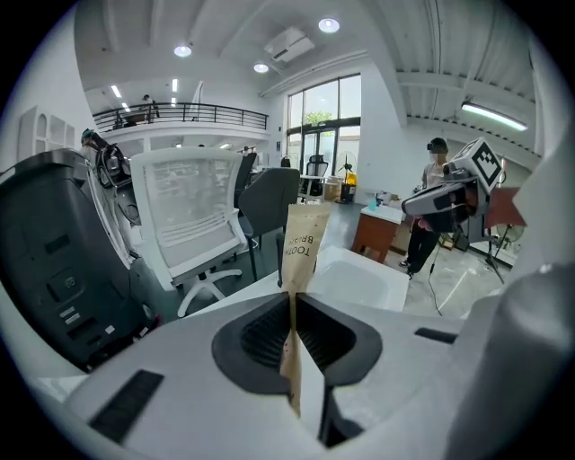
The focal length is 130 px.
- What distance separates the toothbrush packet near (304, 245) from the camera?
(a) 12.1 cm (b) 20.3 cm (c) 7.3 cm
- (a) 12.1 cm
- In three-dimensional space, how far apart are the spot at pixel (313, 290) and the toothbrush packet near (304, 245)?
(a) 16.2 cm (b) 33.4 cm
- (b) 33.4 cm
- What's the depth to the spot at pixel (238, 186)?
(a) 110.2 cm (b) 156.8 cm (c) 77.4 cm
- (a) 110.2 cm
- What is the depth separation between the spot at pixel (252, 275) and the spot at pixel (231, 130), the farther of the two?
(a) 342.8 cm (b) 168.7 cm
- (a) 342.8 cm
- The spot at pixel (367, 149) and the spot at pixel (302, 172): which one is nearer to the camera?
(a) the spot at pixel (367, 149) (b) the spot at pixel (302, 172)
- (a) the spot at pixel (367, 149)
